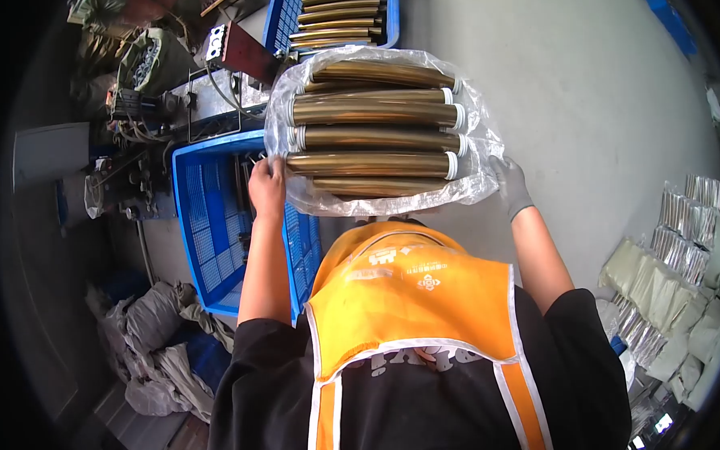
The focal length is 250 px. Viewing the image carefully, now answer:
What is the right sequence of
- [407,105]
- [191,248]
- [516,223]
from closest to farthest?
[516,223]
[407,105]
[191,248]

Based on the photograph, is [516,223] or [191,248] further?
[191,248]

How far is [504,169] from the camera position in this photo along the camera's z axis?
42.4 centimetres

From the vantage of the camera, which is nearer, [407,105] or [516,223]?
[516,223]

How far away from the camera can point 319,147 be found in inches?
21.43

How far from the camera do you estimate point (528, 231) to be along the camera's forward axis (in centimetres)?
36.5

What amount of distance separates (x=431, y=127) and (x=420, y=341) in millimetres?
472

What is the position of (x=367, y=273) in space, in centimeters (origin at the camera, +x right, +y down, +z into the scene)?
(0.8, 5.7, 28.8)

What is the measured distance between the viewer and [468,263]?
28.7 cm

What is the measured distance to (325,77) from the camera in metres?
0.555

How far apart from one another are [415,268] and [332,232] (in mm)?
1094

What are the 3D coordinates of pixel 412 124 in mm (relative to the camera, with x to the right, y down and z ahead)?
(116, -223, 506)

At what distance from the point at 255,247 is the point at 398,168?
33.3cm

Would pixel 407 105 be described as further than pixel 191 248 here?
No

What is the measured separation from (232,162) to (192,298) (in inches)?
52.14

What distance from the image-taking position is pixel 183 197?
3.079ft

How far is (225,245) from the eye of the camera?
1300mm

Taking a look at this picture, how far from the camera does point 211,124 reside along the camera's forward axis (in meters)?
1.021

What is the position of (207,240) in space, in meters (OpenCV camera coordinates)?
(-0.801, 0.082, 1.114)

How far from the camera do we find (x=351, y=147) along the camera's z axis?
529mm

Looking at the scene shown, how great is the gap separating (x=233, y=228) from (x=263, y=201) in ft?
3.657

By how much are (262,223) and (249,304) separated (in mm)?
143

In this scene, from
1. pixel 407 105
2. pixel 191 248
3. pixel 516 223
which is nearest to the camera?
pixel 516 223
